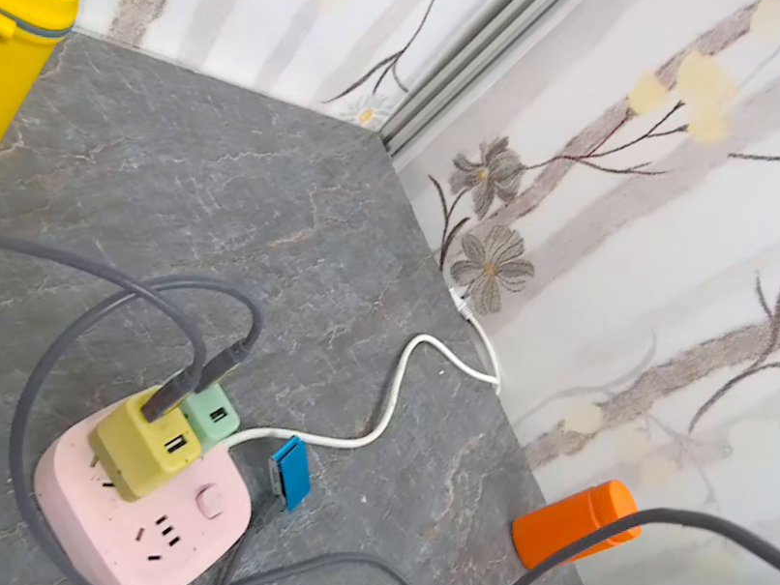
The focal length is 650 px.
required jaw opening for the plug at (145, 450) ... 5 centimeters.
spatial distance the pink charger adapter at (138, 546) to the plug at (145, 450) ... 5 centimeters.
